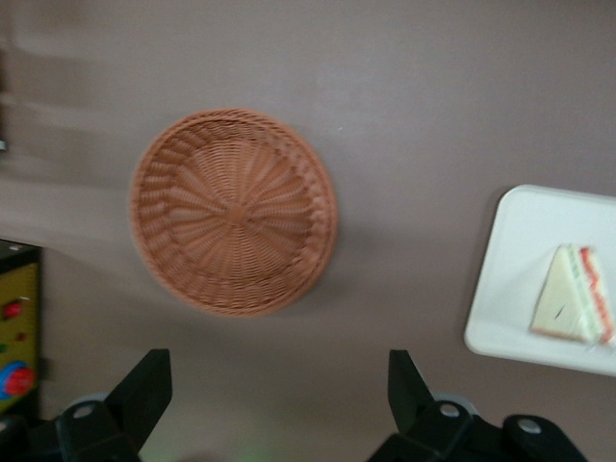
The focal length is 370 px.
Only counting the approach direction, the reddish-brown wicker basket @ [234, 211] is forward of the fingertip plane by 40.6 cm.
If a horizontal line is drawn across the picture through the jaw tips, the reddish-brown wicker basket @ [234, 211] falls above it.
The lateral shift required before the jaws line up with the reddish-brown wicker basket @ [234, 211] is 10.0 cm left.
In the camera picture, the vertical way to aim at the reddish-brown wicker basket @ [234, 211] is up.
